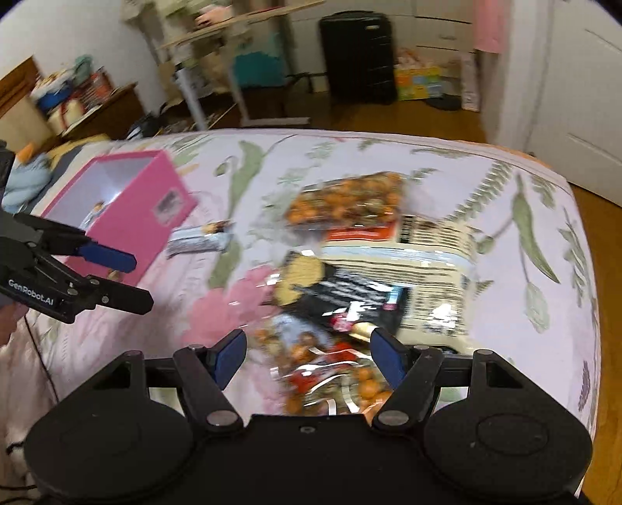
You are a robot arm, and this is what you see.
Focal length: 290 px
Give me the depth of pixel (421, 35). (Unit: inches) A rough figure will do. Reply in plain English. The camera sees pixel (421, 35) at a depth of 44 in.
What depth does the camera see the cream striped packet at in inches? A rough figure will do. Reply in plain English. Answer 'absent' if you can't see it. In camera coordinates, the cream striped packet has a depth of 9 in.
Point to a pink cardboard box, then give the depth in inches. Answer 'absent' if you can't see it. (128, 202), 12 in
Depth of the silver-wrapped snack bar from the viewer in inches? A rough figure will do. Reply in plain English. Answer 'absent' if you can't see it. The distance from the camera to the silver-wrapped snack bar is 14 in.
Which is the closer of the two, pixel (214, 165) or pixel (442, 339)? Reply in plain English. Of pixel (214, 165) and pixel (442, 339), the lower depth value goes to pixel (442, 339).
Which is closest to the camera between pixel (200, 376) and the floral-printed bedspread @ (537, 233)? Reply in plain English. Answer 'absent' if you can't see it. Pixel (200, 376) and the floral-printed bedspread @ (537, 233) differ in depth, and the closer of them is pixel (200, 376).
